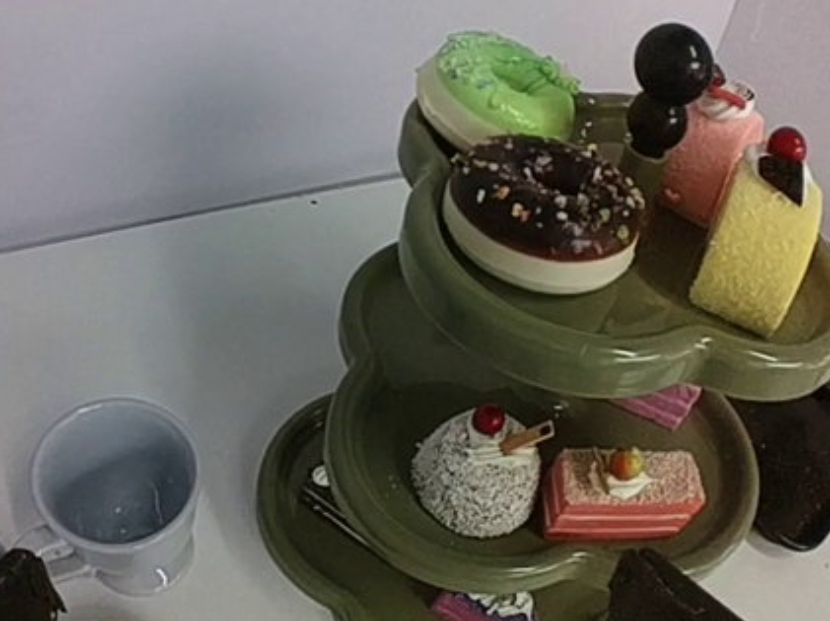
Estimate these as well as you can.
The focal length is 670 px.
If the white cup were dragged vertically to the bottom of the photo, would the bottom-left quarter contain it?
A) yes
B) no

A

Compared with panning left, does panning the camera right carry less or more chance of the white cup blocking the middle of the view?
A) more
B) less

B

